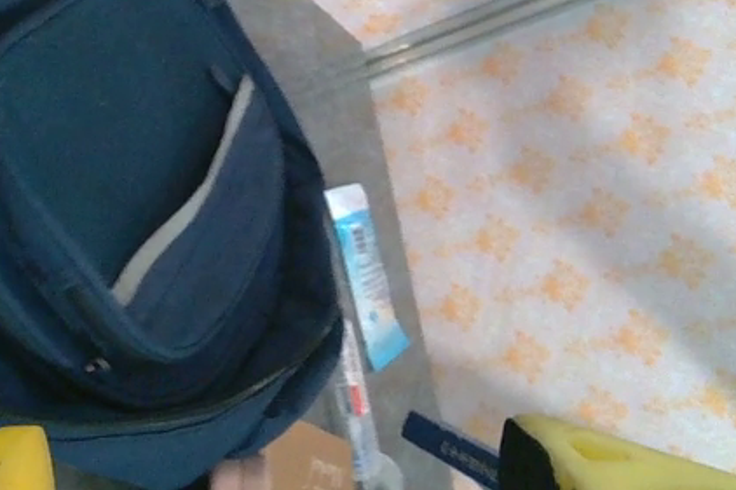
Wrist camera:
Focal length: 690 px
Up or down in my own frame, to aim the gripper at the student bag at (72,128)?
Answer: down
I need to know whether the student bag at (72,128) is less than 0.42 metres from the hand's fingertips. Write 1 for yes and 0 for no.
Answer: 1
